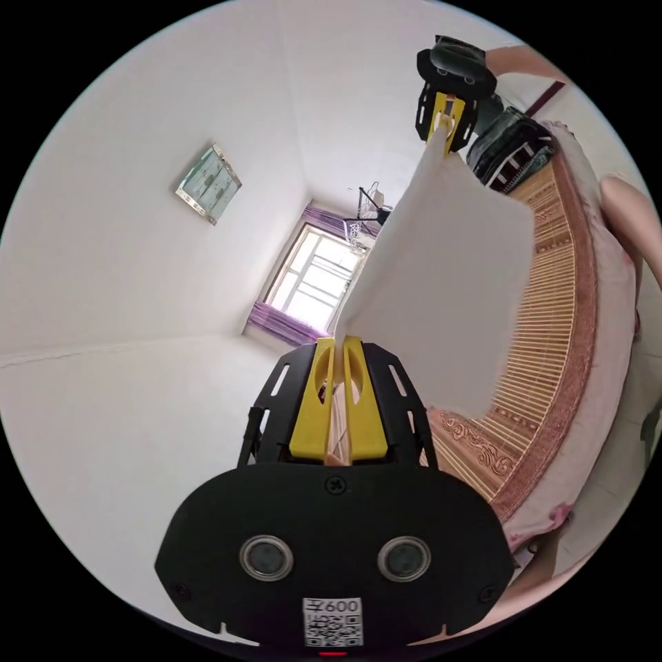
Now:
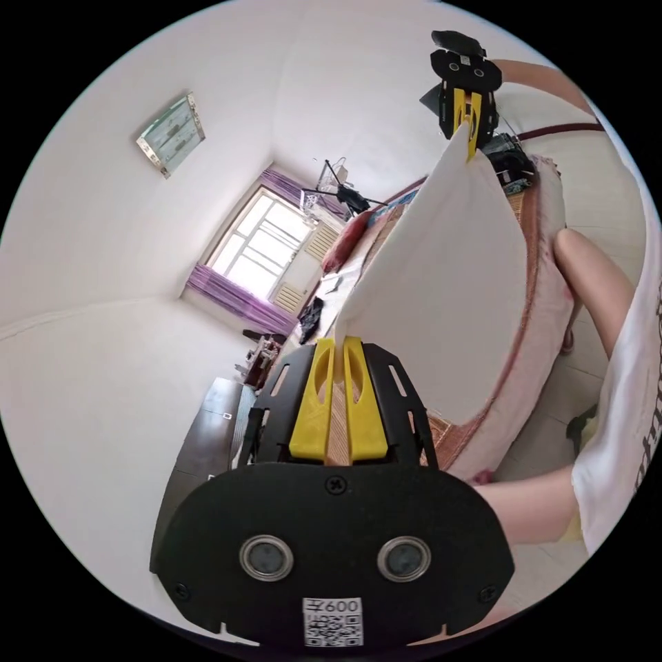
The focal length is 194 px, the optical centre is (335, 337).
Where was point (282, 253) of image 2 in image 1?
[335, 284]
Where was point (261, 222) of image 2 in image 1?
[312, 258]
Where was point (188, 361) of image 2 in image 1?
[250, 393]
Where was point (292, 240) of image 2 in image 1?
[344, 271]
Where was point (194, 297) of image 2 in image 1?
[256, 333]
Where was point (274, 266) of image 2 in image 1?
[329, 298]
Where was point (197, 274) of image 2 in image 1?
[257, 311]
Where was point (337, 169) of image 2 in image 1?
[373, 195]
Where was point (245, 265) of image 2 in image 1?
[302, 299]
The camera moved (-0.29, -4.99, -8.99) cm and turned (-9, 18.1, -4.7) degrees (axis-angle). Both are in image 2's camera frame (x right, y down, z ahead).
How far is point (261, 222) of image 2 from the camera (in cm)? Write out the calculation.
Same point in image 1: (312, 258)
Lens distortion: too large to triangulate
Estimated depth ≈ 485.9 cm
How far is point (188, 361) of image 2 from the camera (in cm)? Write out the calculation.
Same point in image 1: (250, 393)
Lens distortion: too large to triangulate
Estimated depth ≈ 261.6 cm
